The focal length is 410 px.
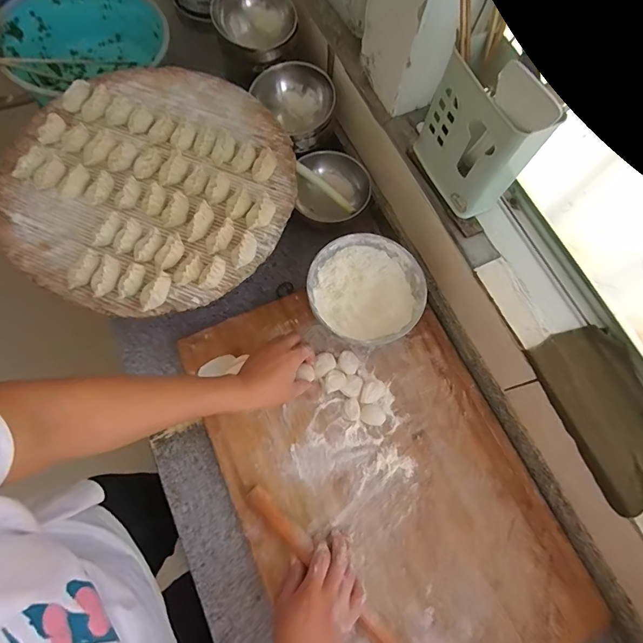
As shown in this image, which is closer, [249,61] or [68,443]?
[68,443]

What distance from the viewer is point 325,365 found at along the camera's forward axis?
0.610 metres

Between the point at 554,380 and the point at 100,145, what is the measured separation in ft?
2.301

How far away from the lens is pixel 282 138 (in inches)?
24.82

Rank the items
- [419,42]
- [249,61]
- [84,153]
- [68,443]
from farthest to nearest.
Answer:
[249,61] → [84,153] → [419,42] → [68,443]

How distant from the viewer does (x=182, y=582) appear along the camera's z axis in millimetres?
813

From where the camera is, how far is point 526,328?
524 millimetres

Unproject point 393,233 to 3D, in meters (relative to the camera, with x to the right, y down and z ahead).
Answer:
(0.122, -0.149, 0.691)

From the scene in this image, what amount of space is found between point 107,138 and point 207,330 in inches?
12.33

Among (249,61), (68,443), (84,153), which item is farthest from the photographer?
(249,61)

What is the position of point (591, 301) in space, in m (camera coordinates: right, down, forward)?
(0.359, -0.026, 0.540)

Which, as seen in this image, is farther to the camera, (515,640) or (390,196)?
(390,196)

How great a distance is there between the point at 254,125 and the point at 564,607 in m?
0.810

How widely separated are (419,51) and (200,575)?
742 mm

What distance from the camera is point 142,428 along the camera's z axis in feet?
1.380

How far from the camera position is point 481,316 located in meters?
0.631

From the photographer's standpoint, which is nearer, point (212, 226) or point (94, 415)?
point (94, 415)

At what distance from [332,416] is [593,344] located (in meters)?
0.356

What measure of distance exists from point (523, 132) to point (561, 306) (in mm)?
234

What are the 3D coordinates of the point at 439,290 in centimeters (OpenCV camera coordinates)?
(19.1, -5.0, 65.8)

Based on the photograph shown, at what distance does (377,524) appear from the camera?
1.808ft

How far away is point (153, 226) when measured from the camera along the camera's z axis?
560mm

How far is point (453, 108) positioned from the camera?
0.488 meters
